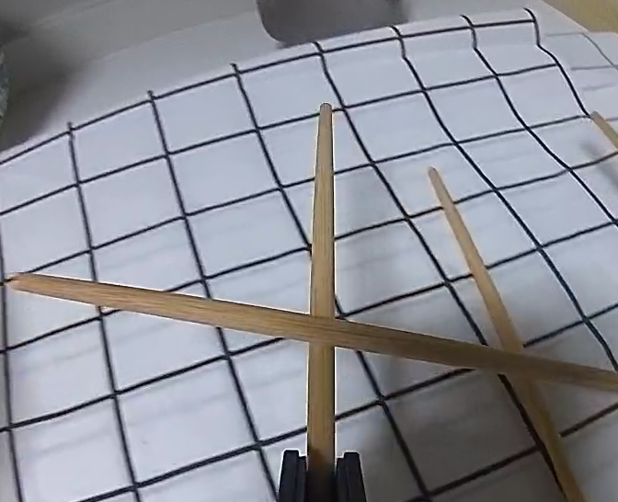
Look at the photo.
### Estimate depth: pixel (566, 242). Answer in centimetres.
About 24 centimetres from the camera.

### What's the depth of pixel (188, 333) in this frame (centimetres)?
Somewhere near 22 centimetres.

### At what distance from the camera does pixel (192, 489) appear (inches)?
Close to 7 inches.

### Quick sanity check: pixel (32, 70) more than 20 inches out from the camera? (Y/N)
N

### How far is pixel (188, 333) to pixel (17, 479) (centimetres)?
approx 9 centimetres

